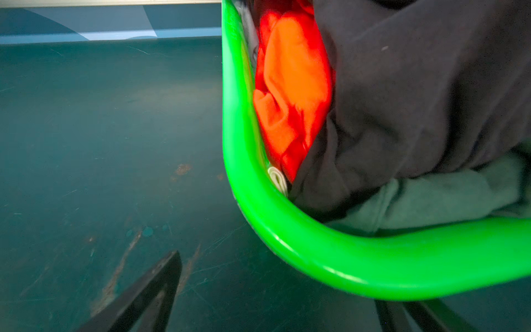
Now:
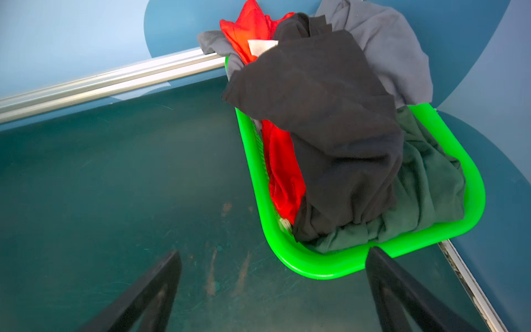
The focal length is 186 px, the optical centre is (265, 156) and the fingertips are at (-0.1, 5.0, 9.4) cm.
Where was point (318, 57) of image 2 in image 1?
out of view
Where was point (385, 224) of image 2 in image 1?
out of view
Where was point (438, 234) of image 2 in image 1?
out of view
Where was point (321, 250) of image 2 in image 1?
[363, 224]
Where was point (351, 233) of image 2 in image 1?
[444, 186]
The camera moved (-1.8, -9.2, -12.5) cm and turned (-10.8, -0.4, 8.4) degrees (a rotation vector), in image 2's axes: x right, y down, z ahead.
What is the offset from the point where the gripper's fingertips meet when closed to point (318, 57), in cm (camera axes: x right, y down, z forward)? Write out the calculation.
Match in image 1: out of view, so can't triangulate
Estimated depth ≈ 23.4 cm
Right of the camera ≈ 6.6 cm
Down from the camera ≈ -11.6 cm
Offset = (right, down, depth) − fingertips = (6.6, -11.6, 23.4) − (-0.1, 5.0, 9.4) = (6.7, -16.6, 14.0) cm
Would the fingertips close on that exact spot? no
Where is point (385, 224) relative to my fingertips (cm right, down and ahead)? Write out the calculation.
Match in image 1: out of view, so can't triangulate
Estimated depth ≈ 19.3 cm
Right of the camera ≈ 12.5 cm
Down from the camera ≈ 6.6 cm
Offset = (right, down, depth) − fingertips = (12.5, 6.6, 19.3) − (-0.1, 5.0, 9.4) = (12.6, 1.6, 9.9) cm
Would the fingertips close on that exact spot? no
